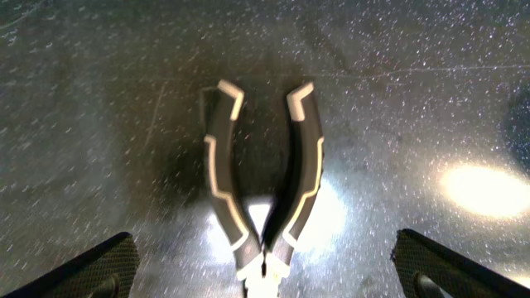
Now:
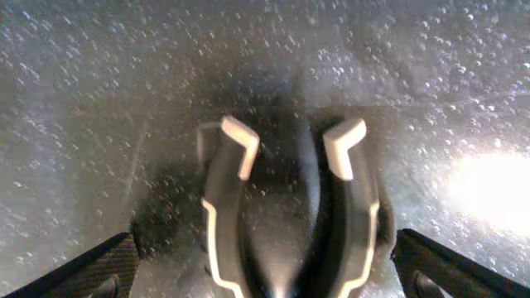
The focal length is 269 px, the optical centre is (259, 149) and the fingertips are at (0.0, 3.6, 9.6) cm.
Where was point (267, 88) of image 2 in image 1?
[248, 63]
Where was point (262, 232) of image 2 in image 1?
[246, 166]
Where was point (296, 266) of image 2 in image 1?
[270, 192]
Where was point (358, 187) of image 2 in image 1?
[309, 125]
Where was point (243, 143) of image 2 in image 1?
[234, 96]
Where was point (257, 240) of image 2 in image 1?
[242, 172]
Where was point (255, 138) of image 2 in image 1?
[241, 93]
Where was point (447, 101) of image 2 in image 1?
[368, 74]
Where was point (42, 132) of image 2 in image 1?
[88, 93]
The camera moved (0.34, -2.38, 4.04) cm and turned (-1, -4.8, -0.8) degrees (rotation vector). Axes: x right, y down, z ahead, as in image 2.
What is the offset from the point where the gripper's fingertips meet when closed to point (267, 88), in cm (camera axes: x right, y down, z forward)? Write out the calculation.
Same point in image 1: (248, 63)
Lens distortion: small
With the camera's turn undone = (248, 63) rotated by (1, 4.8, 0.8) degrees = (272, 58)
Shift in y = 58 - 88 = -30 px
Pixels from centre = 58 - 149 = -91 px
Depth = (focal length * move down - pixels from centre * move ahead) / shift = (269 * (-2.38) - (-91) * 4.04) / (-30) = (-640.22 - (-367.64)) / (-30) = -272.58 / (-30) = 9.1 cm
Right of the camera = (x - centre x) * depth / focal length = (267 - 259) * 9.1 / 269 = 0.3 cm
Down from the camera = (y - centre y) * depth / focal length = (88 - 149) * 9.1 / 269 = -2.1 cm
From the fingertips = (right, down, depth) - fingertips = (0.3, -2.1, 9.1) - (0.0, 3.6, 9.6) = (0.3, -5.7, -0.5) cm
If I closed now, would that point be between the fingertips? no
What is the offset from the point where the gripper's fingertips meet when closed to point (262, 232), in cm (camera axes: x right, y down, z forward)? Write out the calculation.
Same point in image 1: (246, 166)
Lens distortion: small
With the camera's turn undone = (246, 166) rotated by (1, 4.8, 0.8) degrees = (268, 161)
Shift in y = 161 - 232 = -71 px
Pixels from centre = 161 - 149 = 12 px
Depth = (focal length * move down - pixels from centre * move ahead) / shift = (269 * (-2.38) - 12 * 4.04) / (-71) = (-640.22 - 48.48) / (-71) = -688.7 / (-71) = 9.7 cm
Right of the camera = (x - centre x) * depth / focal length = (262 - 259) * 9.7 / 269 = 0.1 cm
Down from the camera = (y - centre y) * depth / focal length = (232 - 149) * 9.7 / 269 = 3.0 cm
From the fingertips = (right, down, depth) - fingertips = (0.1, 3.0, 9.7) - (0.0, 3.6, 9.6) = (0.1, -0.6, 0.1) cm
If I closed now, would that point be between the fingertips? yes
